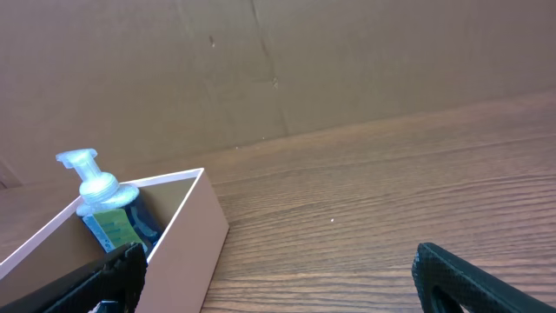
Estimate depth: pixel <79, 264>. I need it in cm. approx. 36.5 centimeters
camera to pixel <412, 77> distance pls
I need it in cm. approx. 53.9 centimeters
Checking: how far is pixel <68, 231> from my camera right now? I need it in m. approx. 0.356 meters
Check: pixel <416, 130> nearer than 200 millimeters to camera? no
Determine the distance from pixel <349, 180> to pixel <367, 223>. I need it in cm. approx. 10.1 centimeters
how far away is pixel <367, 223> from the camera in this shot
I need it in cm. approx. 34.7 centimeters
